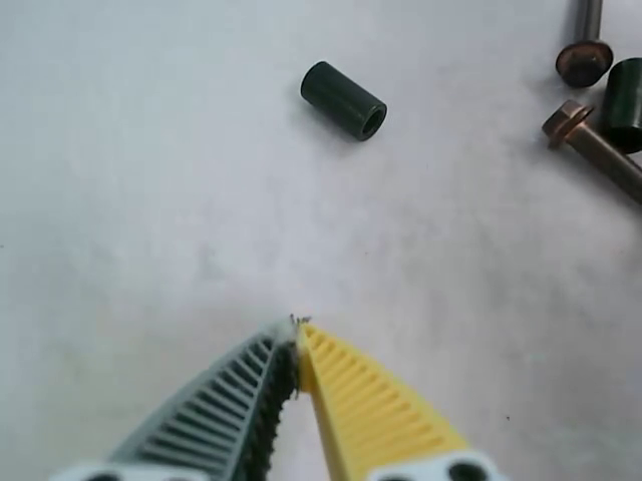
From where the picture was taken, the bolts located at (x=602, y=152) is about 7 inches away.
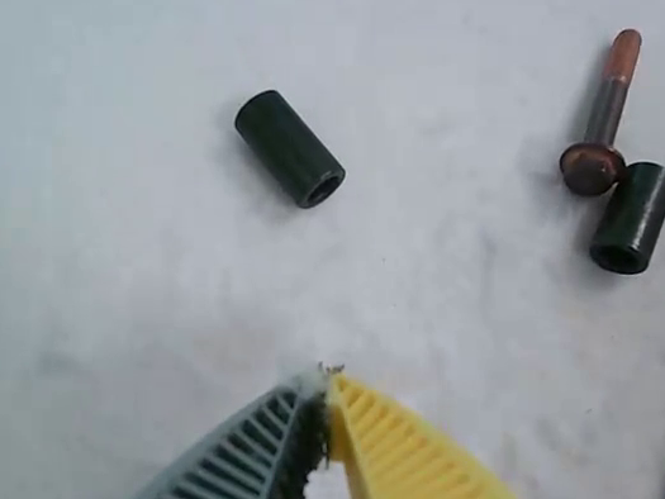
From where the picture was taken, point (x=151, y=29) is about 8 inches away.
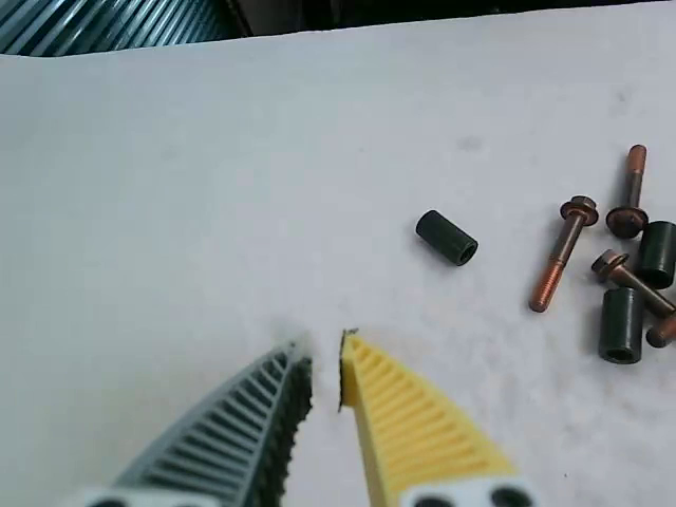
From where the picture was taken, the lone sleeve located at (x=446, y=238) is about 11 inches away.
